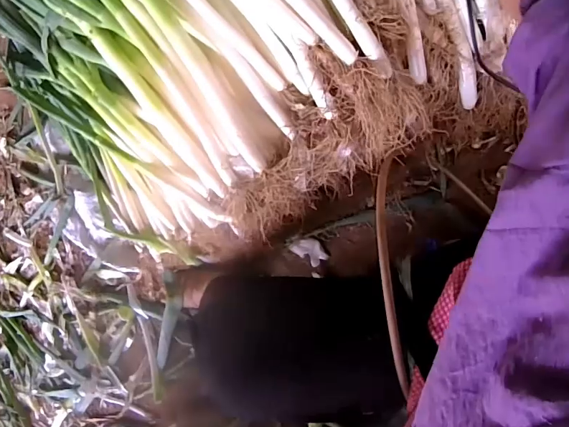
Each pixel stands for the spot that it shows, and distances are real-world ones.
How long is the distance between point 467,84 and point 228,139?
0.38 metres

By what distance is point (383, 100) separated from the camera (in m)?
0.50

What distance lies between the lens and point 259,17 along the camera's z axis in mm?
529

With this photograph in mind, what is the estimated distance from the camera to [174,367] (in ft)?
3.67

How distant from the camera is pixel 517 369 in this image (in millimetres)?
200

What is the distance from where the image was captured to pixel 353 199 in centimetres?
95.5

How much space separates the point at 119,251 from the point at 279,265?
47.7 cm

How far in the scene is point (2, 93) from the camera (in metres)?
1.39

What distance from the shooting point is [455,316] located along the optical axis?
271mm

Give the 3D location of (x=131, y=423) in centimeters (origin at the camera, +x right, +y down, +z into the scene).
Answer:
(-45.5, 68.4, 123.2)

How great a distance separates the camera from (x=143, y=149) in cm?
78.1

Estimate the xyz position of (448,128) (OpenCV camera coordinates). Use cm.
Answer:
(28.2, -13.5, 70.7)

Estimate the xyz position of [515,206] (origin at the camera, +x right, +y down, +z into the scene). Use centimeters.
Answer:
(12.0, 0.0, 20.7)

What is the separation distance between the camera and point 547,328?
19.0 centimetres
